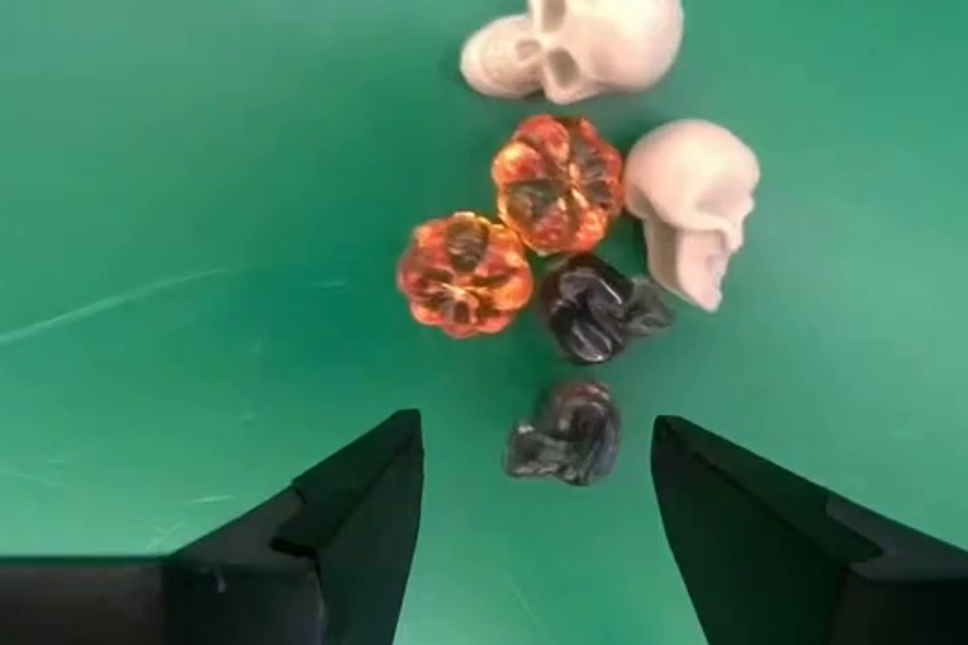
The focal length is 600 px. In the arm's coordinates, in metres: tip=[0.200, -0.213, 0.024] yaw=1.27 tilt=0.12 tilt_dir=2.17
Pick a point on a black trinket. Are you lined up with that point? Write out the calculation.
Black trinket: at (564, 432)
Where the gripper would land: (538, 424)
Error right in the image: about 0.004 m
Error up in the image: about -0.001 m
Image right, in the arm's axes = (cos(yaw), sin(yaw)) = (cos(1.27), sin(1.27)) = (0.296, 0.955)
Image up, in the arm's axes = (-sin(yaw), cos(yaw)) = (-0.955, 0.296)
Move = error right * image right + error up * image up = 0.004 * (0.296, 0.955) + (-0.001) * (-0.955, 0.296) = (0.002, 0.004) m
New position = tip + move = (0.200, -0.213) + (0.002, 0.004) = (0.202, -0.209) m
Distance to move = sqrt(0.002^2 + 0.004^2) = 0.004 m
Lined up (within 0.02 m)? 0.004 < 0.02, so yes
